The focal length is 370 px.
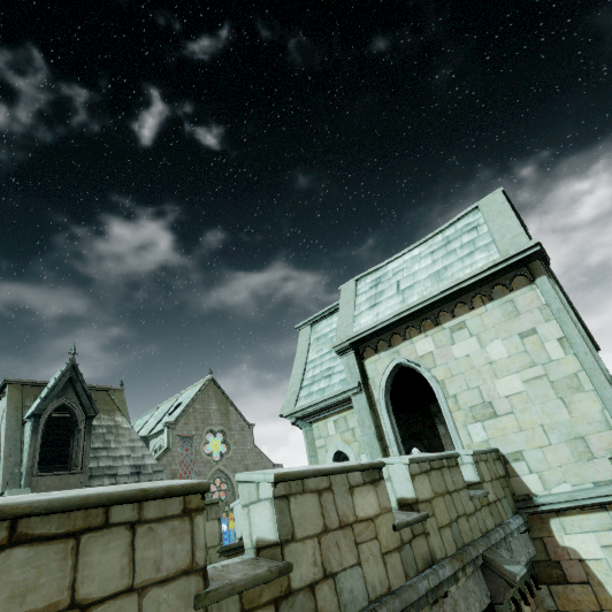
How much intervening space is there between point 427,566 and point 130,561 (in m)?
4.26

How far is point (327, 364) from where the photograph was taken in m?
14.5

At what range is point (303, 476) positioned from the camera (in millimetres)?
4103

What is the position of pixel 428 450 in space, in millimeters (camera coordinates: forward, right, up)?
(15876, 5329, -6333)

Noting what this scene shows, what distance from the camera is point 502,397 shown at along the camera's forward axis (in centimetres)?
965

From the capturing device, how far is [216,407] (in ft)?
145

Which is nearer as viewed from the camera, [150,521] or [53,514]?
[53,514]

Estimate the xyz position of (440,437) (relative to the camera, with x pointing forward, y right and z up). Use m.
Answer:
(15.69, 5.76, -5.71)

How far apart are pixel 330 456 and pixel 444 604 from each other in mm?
7897

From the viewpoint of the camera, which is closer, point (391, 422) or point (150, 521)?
point (150, 521)

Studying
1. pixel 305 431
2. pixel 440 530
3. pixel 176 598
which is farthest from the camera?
pixel 305 431

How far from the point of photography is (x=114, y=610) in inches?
94.4

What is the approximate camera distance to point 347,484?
4641 millimetres

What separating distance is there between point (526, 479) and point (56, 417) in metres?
29.6

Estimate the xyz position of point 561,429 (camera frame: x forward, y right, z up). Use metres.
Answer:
(8.65, 6.05, -2.95)

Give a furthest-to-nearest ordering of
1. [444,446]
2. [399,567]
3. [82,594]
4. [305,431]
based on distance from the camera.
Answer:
[444,446], [305,431], [399,567], [82,594]

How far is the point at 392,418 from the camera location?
1168 centimetres

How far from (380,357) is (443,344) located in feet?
7.16

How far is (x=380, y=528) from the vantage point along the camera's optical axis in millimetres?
4716

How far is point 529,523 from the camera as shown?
8.61 metres

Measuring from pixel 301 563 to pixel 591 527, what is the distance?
7872 mm

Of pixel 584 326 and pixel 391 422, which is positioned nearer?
pixel 391 422

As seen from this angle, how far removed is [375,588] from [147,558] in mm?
2844
